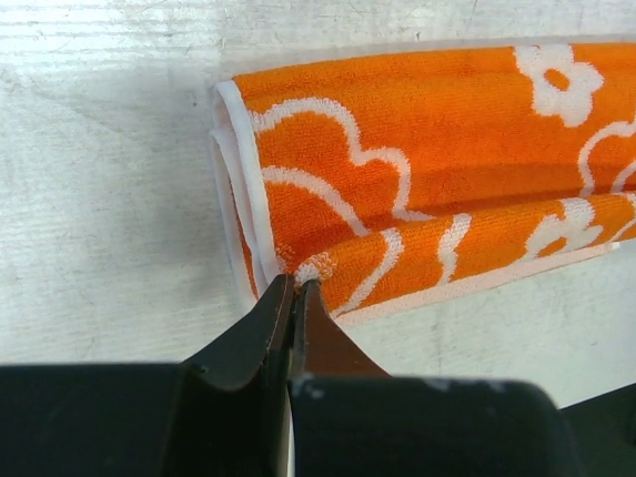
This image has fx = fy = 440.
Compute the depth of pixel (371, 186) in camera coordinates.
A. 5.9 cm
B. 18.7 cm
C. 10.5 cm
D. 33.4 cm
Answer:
B. 18.7 cm
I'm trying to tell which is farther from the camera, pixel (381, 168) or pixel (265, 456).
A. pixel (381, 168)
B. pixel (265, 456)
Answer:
A. pixel (381, 168)
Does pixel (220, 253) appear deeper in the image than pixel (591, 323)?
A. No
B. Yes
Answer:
A. No
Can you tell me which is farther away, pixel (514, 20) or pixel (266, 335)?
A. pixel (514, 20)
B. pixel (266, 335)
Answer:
A. pixel (514, 20)
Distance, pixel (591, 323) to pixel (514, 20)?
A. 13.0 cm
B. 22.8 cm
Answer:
B. 22.8 cm
